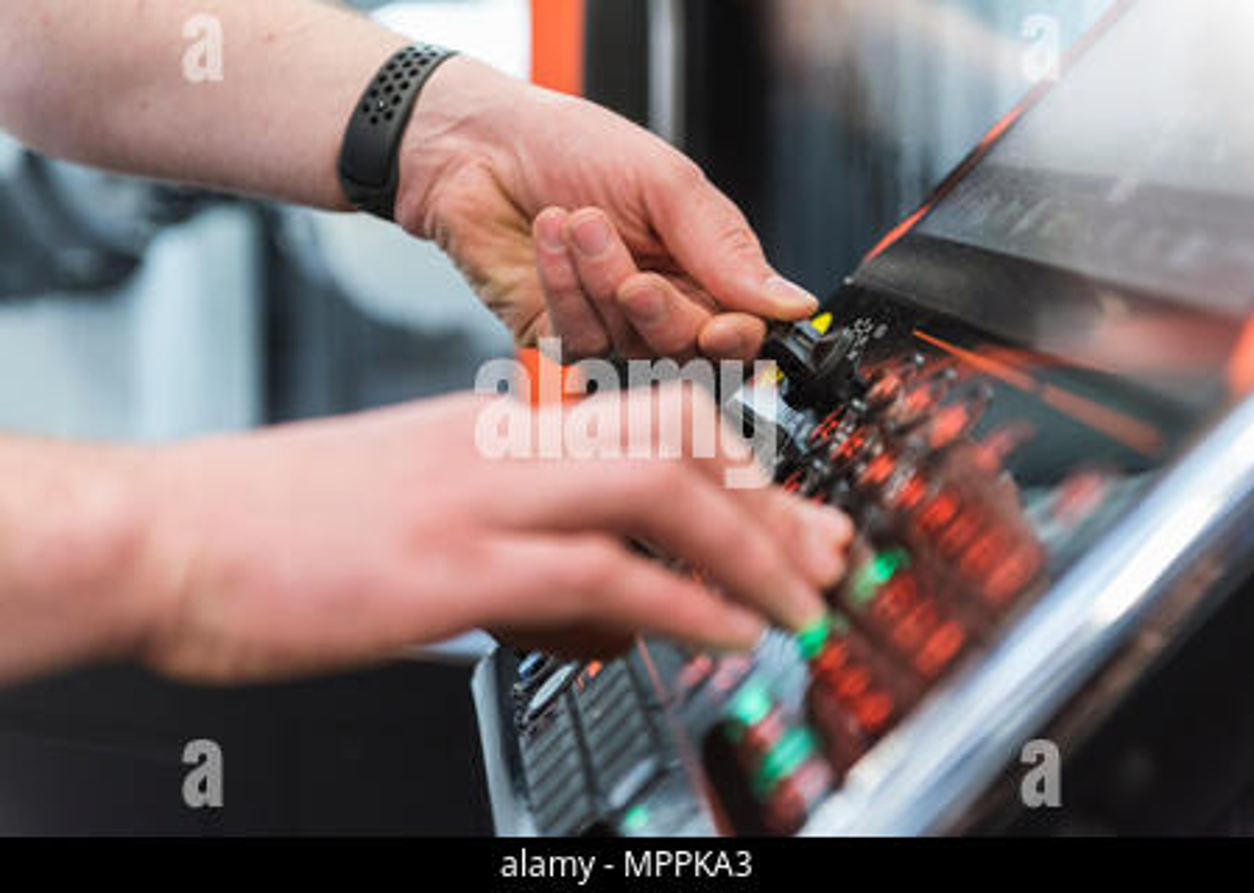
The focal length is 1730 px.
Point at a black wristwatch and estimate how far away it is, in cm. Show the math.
Location: (384, 129)
Edges: (356, 207), (414, 46)
Size in the image = √((414 - 356)² + (207 - 46)²) = 171 px
Real size ≈ 6.2 cm
Depth = focal length · real size / size in the image = 1730 · 6.2 / 171 = 62.7 cm
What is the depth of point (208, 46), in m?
0.630
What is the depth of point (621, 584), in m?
0.302
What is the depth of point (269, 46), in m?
0.630
